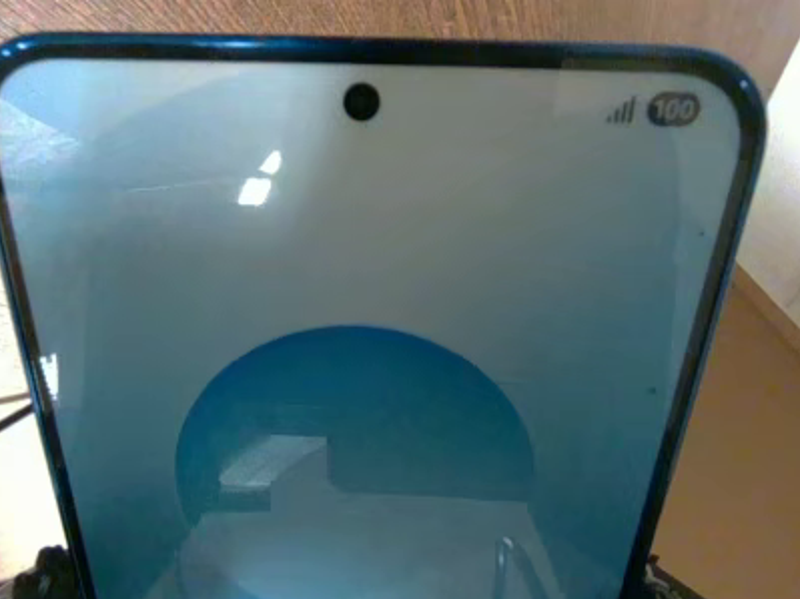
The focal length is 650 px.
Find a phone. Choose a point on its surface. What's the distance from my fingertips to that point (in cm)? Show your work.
Where the fingertips would meet: at (361, 591), depth ≈ 9.5 cm
Phone: at (363, 247), depth ≈ 7.2 cm
Forward = object depth − fingertip depth = 7.2 − 9.5 = -2.3 cm
Right of the fingertips ≈ 0.0 cm
Down from the fingertips ≈ -4.6 cm
Distance = √(forward² + right² + down²) = √((-2.3)² + 0.0² + (-4.6)²) = 5.1 cm
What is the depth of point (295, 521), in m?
0.085
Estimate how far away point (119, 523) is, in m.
0.085
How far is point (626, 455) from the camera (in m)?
0.082
